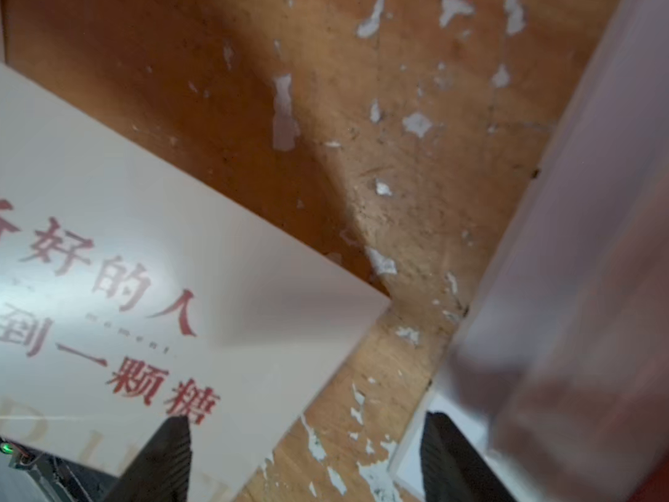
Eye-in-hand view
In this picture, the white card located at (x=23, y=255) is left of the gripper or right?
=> Left
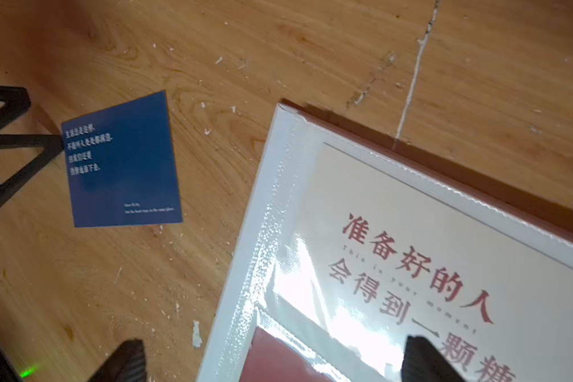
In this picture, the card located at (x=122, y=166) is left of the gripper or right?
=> Left
